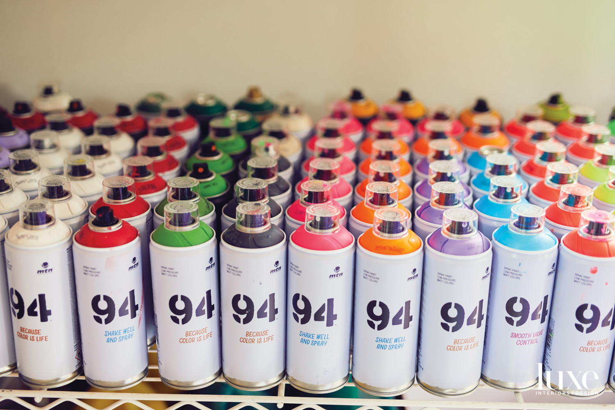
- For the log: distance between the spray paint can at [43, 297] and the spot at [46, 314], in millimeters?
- 21 mm.
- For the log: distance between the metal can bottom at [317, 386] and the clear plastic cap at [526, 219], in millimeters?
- 274 mm.
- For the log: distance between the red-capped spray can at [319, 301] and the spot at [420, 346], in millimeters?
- 122 mm.
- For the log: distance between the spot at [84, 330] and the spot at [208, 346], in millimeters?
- 128 mm.
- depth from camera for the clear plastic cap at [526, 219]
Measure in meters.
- 0.887 m.
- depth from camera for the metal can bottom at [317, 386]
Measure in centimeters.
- 94.3 cm.
